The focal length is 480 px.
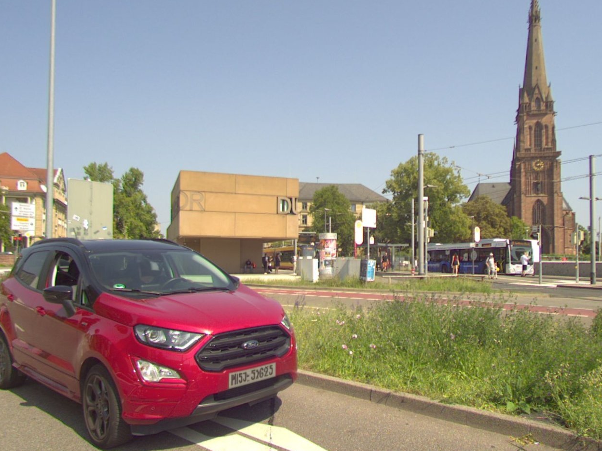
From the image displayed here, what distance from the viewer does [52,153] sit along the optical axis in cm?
1463

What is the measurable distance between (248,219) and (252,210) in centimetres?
72

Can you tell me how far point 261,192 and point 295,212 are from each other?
3.24m

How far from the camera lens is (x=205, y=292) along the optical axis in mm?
4159

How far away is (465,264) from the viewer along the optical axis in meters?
40.8

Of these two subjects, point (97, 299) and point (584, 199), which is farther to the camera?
point (584, 199)

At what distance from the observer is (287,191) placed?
3838 centimetres

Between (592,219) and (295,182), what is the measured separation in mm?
21123

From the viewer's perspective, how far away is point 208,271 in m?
5.15

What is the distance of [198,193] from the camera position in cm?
3626

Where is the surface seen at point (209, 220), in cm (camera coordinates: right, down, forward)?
(-683, -30, 3632)

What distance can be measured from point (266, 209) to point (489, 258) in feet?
55.2

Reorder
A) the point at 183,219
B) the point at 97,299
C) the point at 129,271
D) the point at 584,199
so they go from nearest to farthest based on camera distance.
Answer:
1. the point at 97,299
2. the point at 129,271
3. the point at 584,199
4. the point at 183,219

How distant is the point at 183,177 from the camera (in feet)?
118

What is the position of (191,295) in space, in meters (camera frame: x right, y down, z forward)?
(-0.93, 0.57, 4.12)

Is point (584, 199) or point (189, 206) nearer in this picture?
point (584, 199)

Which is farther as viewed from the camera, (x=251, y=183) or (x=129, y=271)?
(x=251, y=183)

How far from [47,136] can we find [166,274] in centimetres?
1066

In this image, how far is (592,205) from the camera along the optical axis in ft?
85.9

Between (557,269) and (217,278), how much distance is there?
151 feet

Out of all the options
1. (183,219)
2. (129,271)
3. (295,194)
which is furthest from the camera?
(295,194)

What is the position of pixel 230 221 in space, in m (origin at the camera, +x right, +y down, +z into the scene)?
(-5.31, -0.29, 36.81)

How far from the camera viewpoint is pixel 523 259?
34.2 metres
